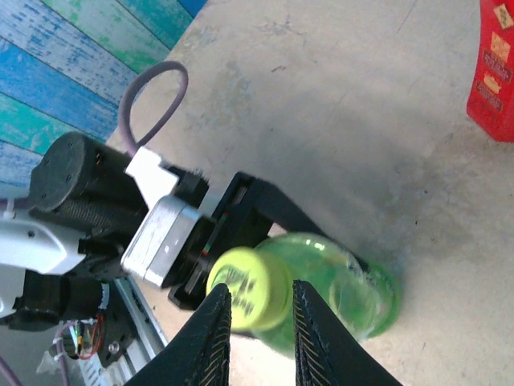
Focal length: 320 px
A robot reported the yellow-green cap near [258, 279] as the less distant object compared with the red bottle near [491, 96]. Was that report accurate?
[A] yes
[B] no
[A] yes
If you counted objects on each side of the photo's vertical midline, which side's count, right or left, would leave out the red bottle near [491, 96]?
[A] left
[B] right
[A] left
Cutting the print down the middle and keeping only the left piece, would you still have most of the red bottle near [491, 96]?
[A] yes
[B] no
[B] no
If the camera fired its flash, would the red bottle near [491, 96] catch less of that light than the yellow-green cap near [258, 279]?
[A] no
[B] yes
[B] yes
